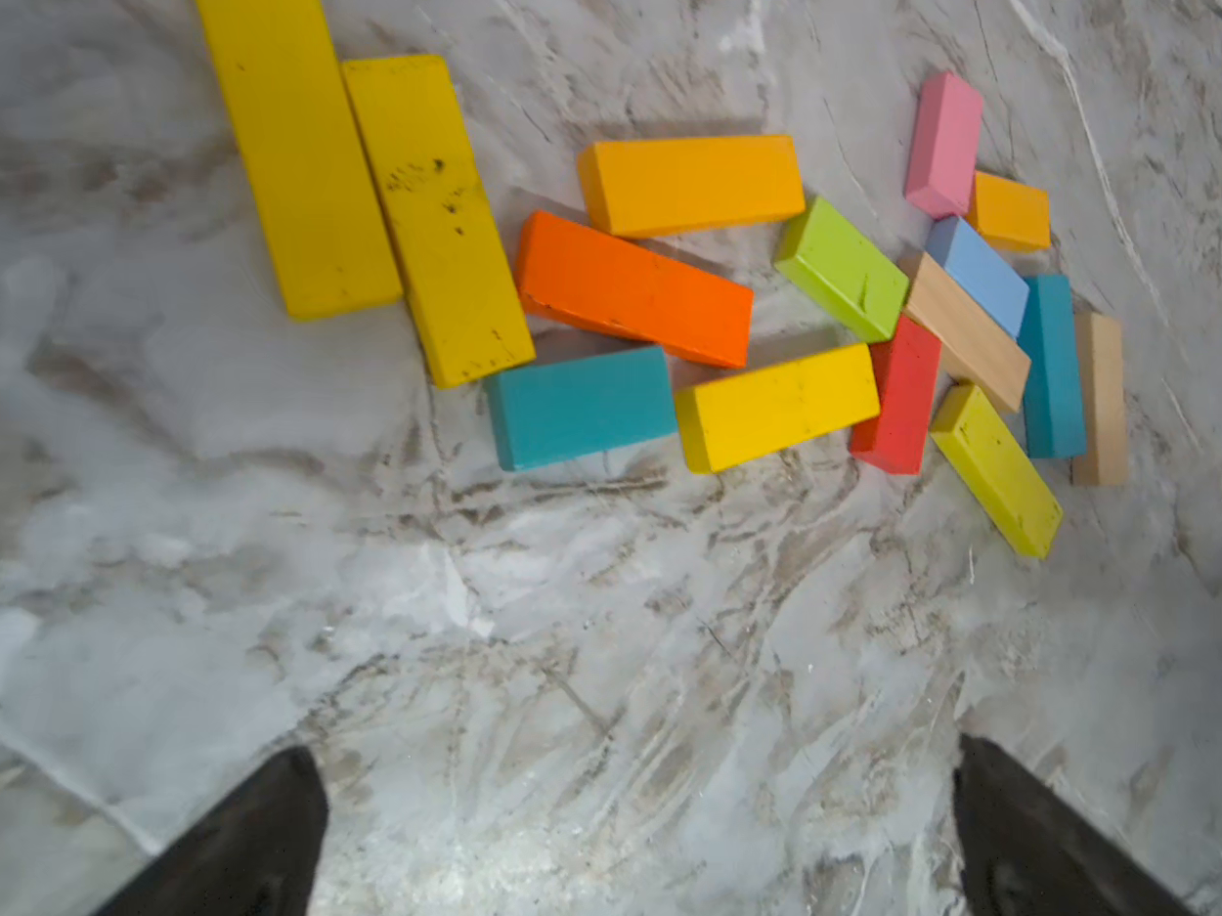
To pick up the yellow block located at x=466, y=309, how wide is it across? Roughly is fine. 30 millimeters
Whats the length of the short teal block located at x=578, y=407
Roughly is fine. 62 millimeters
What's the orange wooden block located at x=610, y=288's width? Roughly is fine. 31 millimeters
